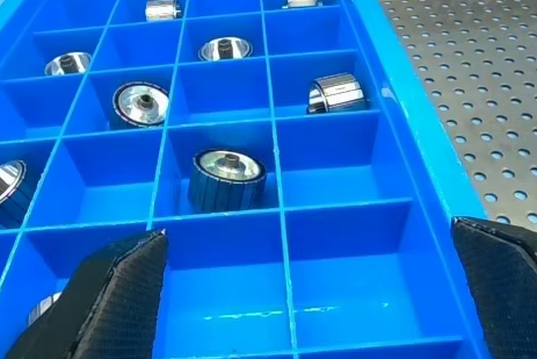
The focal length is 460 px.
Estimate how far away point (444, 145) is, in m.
0.18
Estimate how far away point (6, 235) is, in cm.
18.6
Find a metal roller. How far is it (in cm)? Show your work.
Pixel: (227, 179)
Edge pixels: (190, 181), (265, 181)
Size in pixels = 265 - 190 = 75 px
True size: about 3.4 cm
Distance = focal length * true size / size in pixels = 460 * 3.4 / 75 = 20.9 cm
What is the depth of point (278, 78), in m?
0.28
